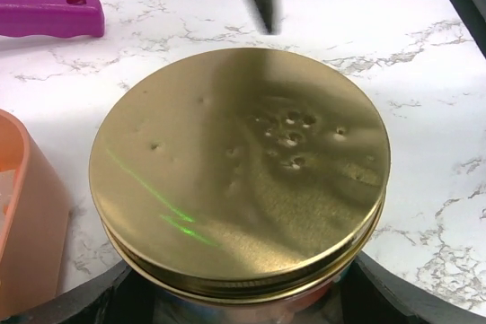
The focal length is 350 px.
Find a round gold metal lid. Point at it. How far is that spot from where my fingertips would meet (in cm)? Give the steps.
Where the fingertips would meet: pixel (250, 254), depth ≈ 14.9 cm
Round gold metal lid: pixel (241, 163), depth ≈ 9.2 cm
Ahead = object depth − fingertip depth = 9.2 − 14.9 = -5.7 cm
Right of the fingertips ≈ -0.2 cm
Down from the fingertips ≈ -3.1 cm
Total distance = √(ahead² + right² + down²) = √((-5.7)² + (-0.2)² + (-3.1)²) = 6.5 cm
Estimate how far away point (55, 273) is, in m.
0.141
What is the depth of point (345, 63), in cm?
23.3
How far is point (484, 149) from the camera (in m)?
0.190
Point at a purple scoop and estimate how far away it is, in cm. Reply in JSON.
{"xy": [11, 15], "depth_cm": 22.2}
